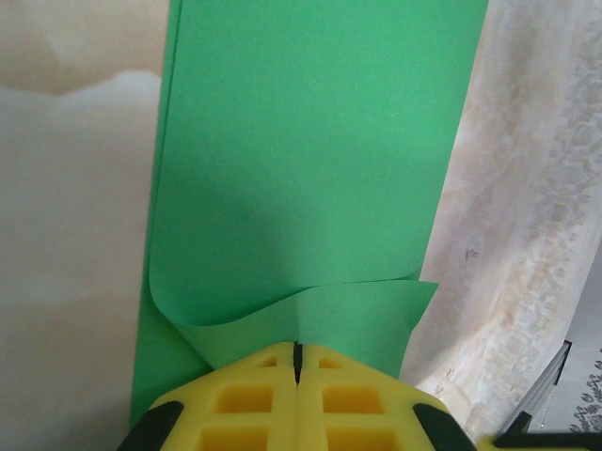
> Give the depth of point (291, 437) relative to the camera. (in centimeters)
The camera is 5.5 centimeters from point (291, 437).
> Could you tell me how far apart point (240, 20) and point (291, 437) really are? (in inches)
approx 2.6 inches
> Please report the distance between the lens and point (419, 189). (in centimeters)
Close to 11.7 centimeters.
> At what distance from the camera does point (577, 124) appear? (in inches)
Roughly 8.9 inches.
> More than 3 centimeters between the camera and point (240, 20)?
Yes.
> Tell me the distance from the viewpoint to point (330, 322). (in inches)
I'd say 4.1 inches.
